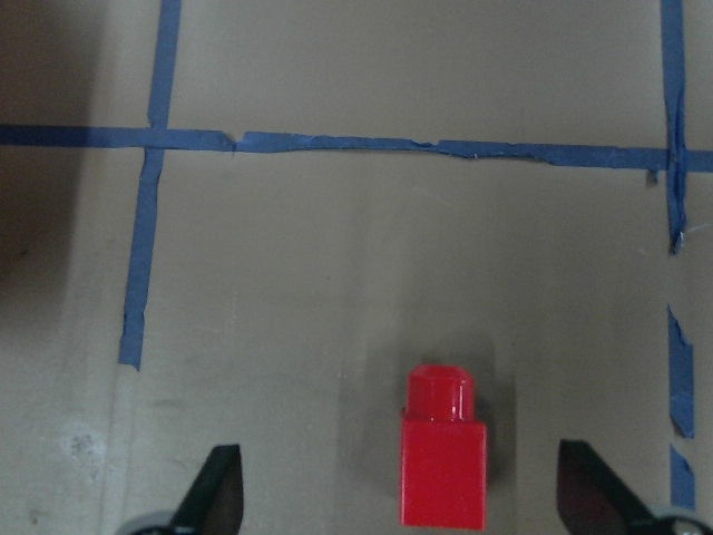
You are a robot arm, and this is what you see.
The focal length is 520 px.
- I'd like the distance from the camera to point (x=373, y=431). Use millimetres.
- Close to 222 millimeters.
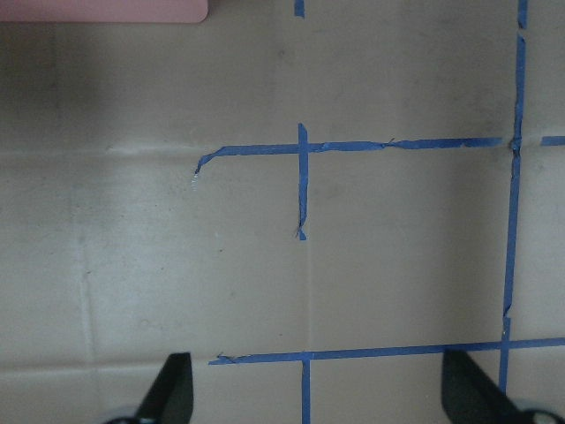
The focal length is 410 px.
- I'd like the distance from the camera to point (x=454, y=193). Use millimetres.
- Close to 461 millimeters.
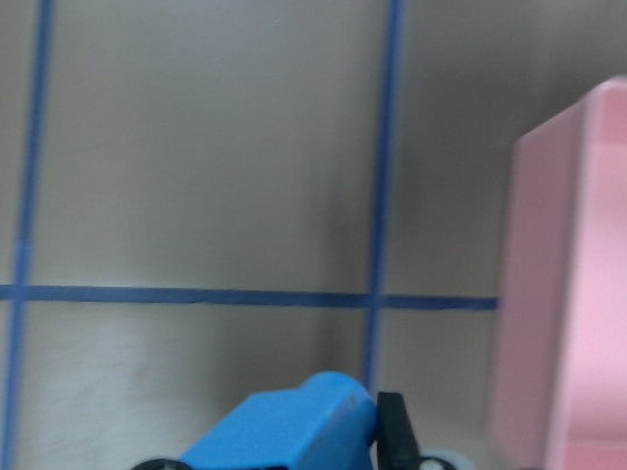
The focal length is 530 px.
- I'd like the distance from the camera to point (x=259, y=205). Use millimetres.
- Close to 378 millimeters.
